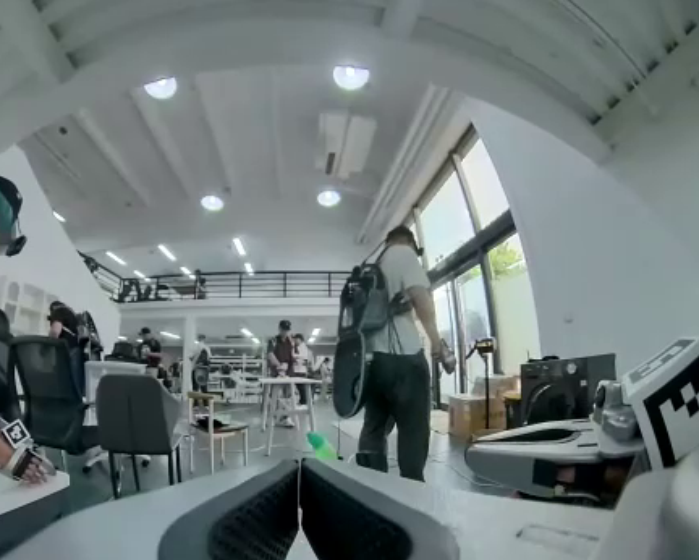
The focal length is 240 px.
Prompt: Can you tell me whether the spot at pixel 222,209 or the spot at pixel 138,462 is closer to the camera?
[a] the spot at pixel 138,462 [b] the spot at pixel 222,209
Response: a

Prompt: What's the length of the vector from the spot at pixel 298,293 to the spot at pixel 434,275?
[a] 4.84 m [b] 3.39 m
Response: b

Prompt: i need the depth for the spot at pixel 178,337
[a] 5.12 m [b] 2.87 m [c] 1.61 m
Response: a

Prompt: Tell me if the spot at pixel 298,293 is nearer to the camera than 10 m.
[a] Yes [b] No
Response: a

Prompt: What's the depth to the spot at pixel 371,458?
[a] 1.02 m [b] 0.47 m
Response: b

